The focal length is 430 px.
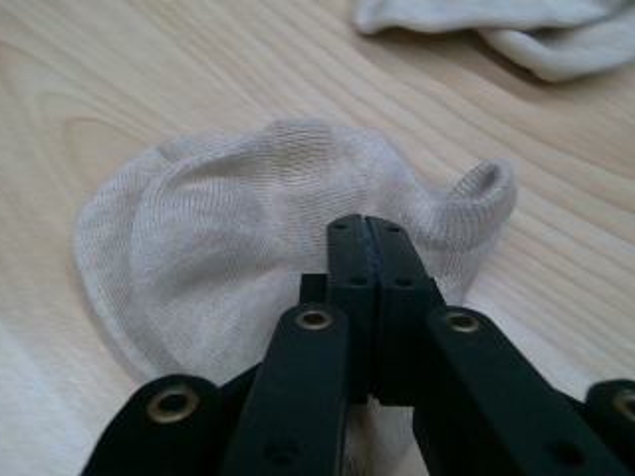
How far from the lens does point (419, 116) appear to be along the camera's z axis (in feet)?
0.468

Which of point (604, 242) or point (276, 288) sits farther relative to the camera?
point (604, 242)

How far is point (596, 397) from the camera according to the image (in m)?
0.057

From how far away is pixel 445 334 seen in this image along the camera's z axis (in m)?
0.067

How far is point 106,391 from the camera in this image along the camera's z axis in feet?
0.324

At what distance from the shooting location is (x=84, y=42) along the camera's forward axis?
5.83 inches

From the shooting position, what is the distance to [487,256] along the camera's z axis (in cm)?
11.0

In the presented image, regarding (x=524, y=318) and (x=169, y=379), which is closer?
(x=169, y=379)

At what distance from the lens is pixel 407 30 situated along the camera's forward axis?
0.529 ft

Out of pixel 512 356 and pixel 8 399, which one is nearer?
pixel 512 356

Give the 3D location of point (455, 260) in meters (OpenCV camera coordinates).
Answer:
(0.032, 0.005, 0.098)

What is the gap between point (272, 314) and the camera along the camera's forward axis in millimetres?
94

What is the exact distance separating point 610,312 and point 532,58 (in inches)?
3.47

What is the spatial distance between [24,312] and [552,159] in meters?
0.158

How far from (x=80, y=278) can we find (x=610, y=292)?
13.9 centimetres

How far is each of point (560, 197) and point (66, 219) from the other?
0.144 meters

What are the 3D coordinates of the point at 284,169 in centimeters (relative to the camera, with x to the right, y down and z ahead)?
(-0.8, -1.8, 11.2)

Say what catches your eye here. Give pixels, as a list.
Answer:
- cuff (487, 187)
